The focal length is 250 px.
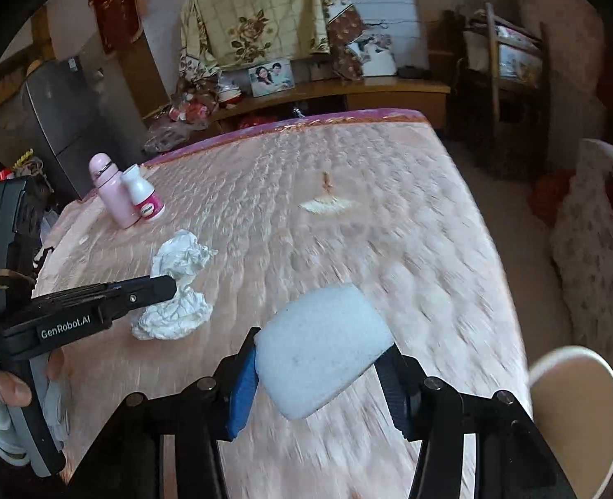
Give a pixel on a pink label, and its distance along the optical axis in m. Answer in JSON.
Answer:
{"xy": [144, 198], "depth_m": 0.376}

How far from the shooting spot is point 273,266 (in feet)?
0.845

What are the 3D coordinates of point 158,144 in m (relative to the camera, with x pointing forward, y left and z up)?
(1.287, 0.915, 0.665)

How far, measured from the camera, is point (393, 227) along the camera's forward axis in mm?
261

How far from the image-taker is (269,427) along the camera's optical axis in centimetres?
14.8

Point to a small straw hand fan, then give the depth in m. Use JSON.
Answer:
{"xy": [331, 204], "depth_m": 0.311}

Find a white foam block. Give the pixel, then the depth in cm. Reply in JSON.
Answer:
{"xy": [325, 353], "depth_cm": 9.0}

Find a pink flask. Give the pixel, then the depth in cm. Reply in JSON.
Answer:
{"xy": [112, 196], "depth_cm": 37.5}

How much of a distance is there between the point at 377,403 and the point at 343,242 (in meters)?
0.161

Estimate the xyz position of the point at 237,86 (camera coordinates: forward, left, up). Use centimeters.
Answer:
(129.0, 42.7, 101.0)

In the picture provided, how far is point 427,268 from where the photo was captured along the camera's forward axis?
214mm

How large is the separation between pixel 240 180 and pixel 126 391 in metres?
0.355

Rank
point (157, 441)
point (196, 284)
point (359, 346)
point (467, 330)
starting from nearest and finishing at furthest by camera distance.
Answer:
point (157, 441)
point (359, 346)
point (467, 330)
point (196, 284)

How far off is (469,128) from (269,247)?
1417mm

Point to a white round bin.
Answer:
[576, 415]

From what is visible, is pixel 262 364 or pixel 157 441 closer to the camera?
pixel 157 441

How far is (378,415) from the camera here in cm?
14.0

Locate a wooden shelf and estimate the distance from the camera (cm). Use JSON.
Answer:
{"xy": [353, 91], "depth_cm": 108.8}

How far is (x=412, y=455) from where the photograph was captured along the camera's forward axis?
0.113 metres

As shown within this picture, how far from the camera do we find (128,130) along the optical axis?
161.1cm

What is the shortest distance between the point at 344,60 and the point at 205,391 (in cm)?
147.3

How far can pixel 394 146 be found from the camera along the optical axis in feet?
1.305

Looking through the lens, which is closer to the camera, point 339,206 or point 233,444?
point 233,444
